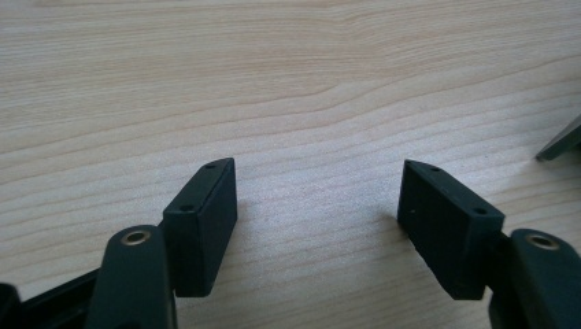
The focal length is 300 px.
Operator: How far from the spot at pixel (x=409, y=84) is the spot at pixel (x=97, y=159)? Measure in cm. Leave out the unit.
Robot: 14.2
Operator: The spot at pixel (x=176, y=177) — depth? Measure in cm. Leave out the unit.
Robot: 11.6
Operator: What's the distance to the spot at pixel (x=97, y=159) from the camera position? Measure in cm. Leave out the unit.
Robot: 11.9
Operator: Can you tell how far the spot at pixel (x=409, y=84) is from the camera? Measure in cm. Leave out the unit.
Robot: 14.3
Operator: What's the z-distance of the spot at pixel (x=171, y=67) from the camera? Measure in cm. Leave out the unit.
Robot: 14.6
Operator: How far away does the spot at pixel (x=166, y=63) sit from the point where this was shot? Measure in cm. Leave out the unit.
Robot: 14.7
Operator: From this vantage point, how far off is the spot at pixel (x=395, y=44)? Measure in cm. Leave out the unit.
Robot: 15.8
